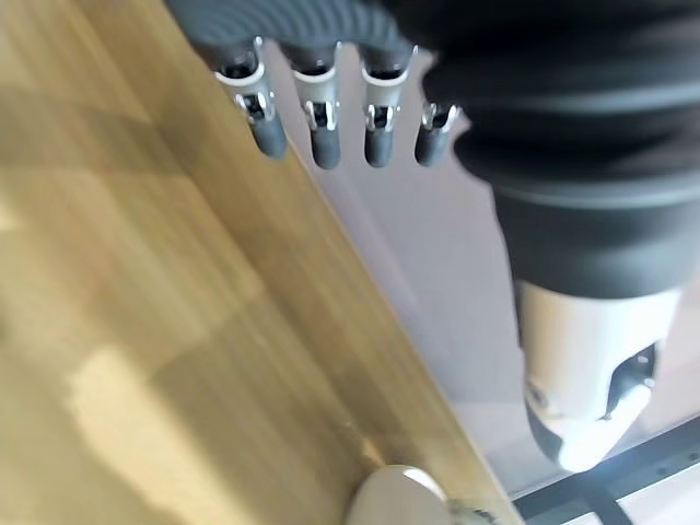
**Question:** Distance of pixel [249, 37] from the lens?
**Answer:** Looks like 2.9 inches.

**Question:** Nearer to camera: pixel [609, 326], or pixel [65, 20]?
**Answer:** Pretty sure it's pixel [609, 326].

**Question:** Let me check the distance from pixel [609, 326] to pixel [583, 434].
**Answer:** Looks like 1.9 inches.

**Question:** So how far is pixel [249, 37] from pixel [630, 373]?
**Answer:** Just about 4.4 inches.

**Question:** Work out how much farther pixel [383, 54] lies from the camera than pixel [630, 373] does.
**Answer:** Roughly 0.9 inches farther from the camera.

